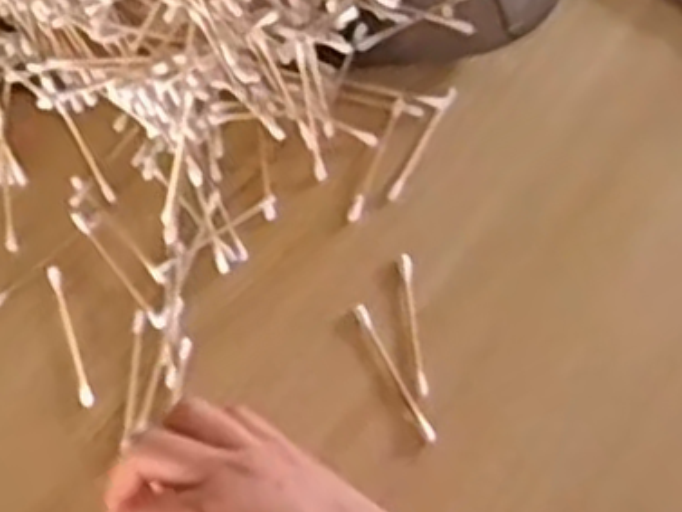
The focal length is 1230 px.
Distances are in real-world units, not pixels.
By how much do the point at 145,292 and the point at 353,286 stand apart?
102mm

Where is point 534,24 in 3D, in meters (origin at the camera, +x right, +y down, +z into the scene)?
(0.100, -0.122, 0.653)

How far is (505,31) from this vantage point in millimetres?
653

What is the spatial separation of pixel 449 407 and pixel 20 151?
246 mm

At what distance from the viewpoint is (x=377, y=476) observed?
56.8 centimetres

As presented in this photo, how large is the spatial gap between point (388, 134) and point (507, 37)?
0.084 metres

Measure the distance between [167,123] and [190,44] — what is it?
0.138 feet

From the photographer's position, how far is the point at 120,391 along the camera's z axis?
0.578 metres

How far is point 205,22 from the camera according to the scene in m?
0.576

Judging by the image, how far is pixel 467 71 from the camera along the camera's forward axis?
0.652 metres

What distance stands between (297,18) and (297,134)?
0.060 m

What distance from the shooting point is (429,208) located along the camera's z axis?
63.2cm

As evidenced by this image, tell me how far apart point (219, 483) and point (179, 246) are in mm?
147

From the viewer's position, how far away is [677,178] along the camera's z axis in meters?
0.643

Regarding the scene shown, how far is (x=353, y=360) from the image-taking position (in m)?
0.595

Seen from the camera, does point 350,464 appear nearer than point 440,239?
Yes

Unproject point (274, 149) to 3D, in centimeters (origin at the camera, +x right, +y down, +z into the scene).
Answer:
(-3.5, -5.5, 62.5)

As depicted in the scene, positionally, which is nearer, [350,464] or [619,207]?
[350,464]

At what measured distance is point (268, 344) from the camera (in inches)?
23.43

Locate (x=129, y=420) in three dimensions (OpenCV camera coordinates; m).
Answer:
(-0.100, 0.077, 0.574)

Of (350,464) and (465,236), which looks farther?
(465,236)
